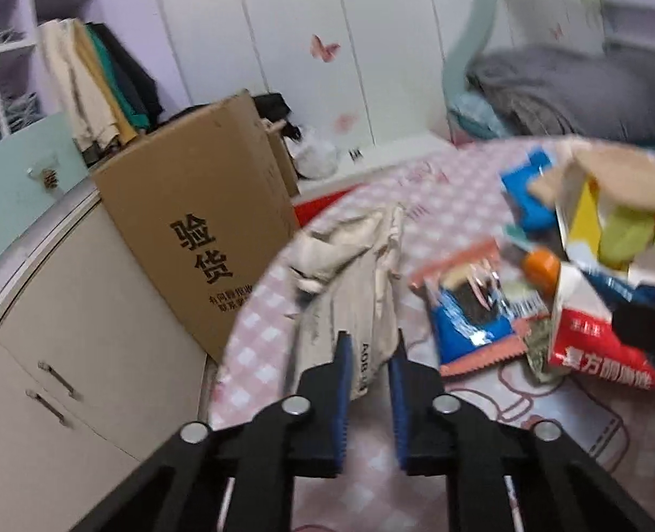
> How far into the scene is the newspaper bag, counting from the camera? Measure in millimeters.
136 mm
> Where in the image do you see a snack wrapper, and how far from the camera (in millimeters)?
column 472, row 318, 165 mm
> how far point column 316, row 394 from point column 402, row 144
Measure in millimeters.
1424 mm
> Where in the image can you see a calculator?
I don't see any calculator in this image.
